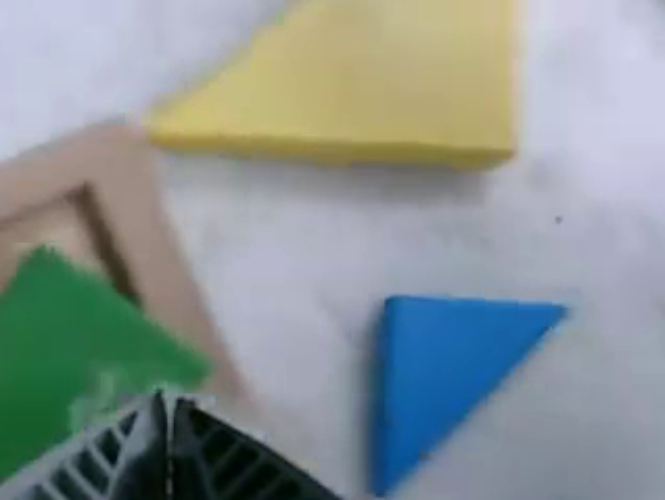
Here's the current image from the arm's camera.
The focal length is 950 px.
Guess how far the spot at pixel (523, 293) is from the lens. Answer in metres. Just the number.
0.180
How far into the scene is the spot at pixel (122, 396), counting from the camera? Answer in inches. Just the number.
6.0
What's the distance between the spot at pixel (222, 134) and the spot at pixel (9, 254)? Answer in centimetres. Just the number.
4.2
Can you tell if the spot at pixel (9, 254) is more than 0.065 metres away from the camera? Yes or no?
Yes.
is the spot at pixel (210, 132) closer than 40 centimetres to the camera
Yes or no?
Yes.
